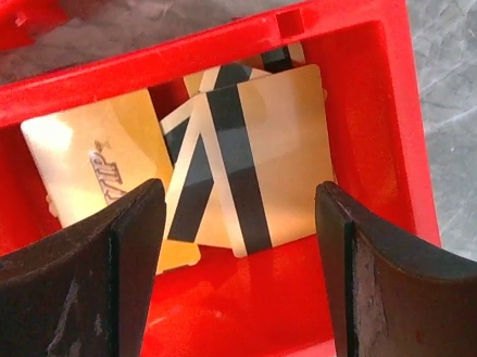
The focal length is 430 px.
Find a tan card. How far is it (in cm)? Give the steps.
Pixel: (93, 150)
Endpoints: (41, 175), (160, 130)
Size in the image = √((160 − 41)² + (175 − 130)²) = 127 px
Physical size ≈ 5.3 cm
Distance = focal length × physical size ÷ size in the image = 430 × 5.3 ÷ 127 = 17.9 cm
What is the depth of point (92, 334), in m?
0.084
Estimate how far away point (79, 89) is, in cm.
11.1
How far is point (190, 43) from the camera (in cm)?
11.2
